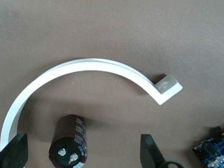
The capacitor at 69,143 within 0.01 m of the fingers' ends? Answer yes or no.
no
